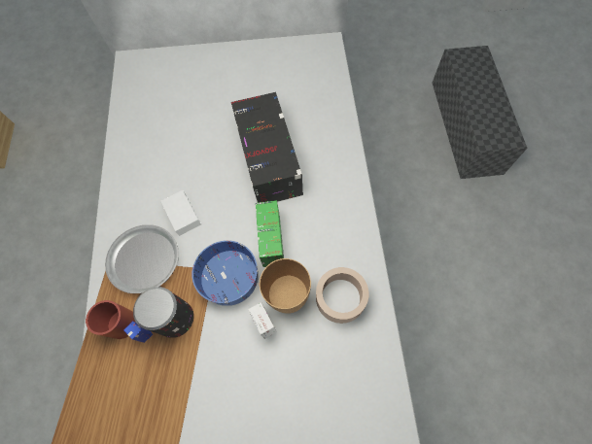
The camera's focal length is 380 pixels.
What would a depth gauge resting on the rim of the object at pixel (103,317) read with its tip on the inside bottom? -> 7.1 cm
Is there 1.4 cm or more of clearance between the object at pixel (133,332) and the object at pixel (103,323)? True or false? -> False
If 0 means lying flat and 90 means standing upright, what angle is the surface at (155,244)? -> 0°
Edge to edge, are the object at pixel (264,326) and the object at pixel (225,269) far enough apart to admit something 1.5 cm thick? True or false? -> True
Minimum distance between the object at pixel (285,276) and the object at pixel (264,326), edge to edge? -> 0.7 cm
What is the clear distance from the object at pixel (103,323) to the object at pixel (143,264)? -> 2.8 cm
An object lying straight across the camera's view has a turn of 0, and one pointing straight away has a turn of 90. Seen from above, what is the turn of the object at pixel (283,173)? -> 75°
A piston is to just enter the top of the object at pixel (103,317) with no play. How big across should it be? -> 5.4 cm
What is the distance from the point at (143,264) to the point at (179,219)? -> 11.8 cm
